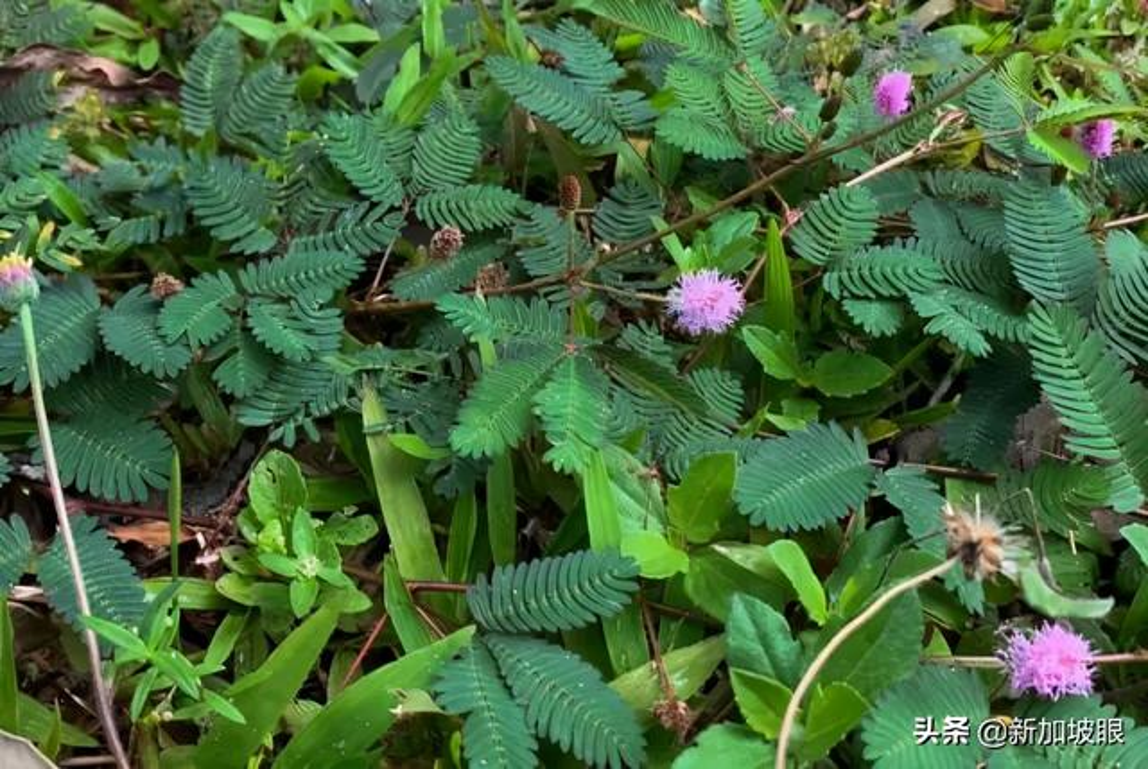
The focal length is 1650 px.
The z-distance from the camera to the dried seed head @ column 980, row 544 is 29.8 cm.
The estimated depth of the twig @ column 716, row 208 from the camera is 42.3 cm.
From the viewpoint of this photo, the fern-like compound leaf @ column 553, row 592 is 36.1 cm away.
